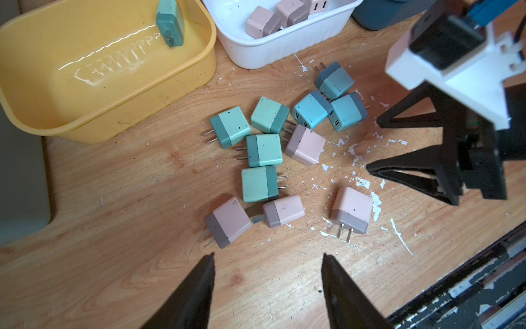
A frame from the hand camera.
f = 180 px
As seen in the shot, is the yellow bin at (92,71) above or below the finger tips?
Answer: Above.
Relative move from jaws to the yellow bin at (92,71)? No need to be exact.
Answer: Left by 0.26 m, then up by 0.07 m, then forward by 0.24 m.
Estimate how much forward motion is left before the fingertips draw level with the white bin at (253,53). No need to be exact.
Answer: 0.23 m.
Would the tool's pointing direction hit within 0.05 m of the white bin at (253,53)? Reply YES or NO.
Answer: NO.
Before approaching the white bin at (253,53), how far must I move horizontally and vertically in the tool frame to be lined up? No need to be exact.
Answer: Left by 0.02 m, then up by 0.10 m.
